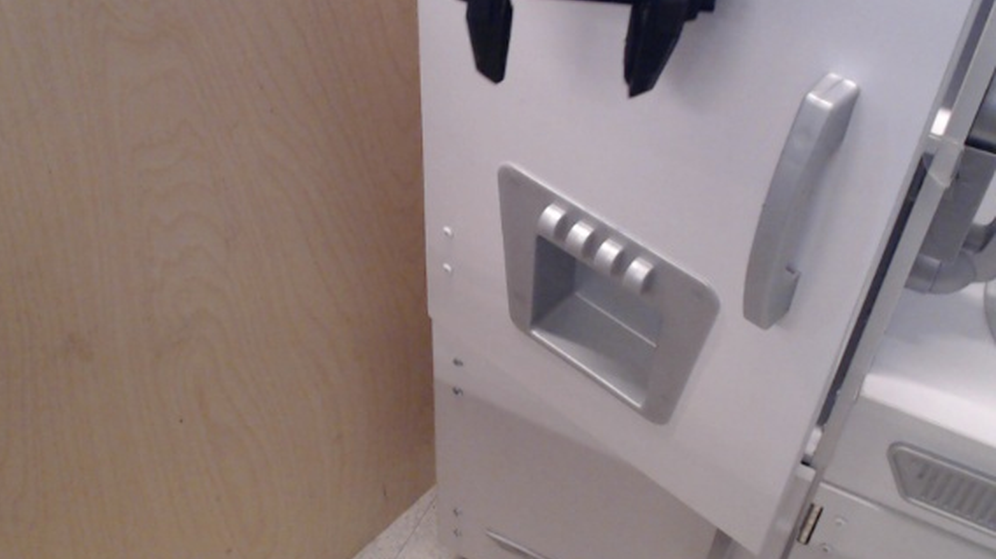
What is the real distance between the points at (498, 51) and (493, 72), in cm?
1.2
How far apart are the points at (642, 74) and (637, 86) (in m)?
0.007
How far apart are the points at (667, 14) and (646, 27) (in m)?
0.009
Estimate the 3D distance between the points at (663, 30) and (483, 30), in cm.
6.7
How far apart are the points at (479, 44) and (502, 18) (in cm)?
1.6
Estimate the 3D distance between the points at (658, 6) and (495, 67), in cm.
6.9
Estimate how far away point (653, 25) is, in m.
0.392
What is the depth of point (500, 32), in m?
0.404
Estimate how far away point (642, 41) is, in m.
0.398
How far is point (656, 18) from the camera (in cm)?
38.9
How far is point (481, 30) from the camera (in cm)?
40.5
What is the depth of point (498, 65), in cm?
41.9
